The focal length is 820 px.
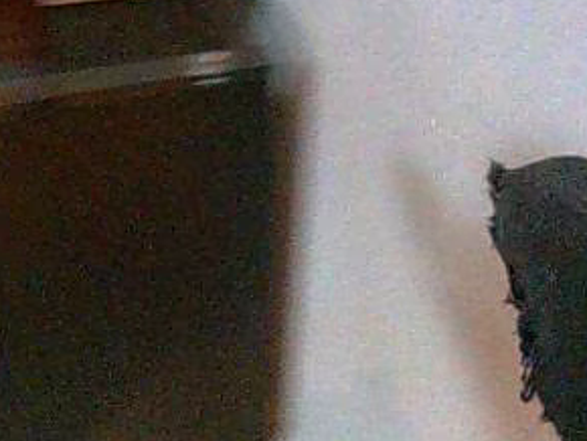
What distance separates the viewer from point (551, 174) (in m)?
0.10

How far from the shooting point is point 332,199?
1.933 feet

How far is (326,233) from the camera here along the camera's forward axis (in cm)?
62.0

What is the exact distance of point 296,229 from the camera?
0.69 metres

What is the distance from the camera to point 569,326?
0.309 feet
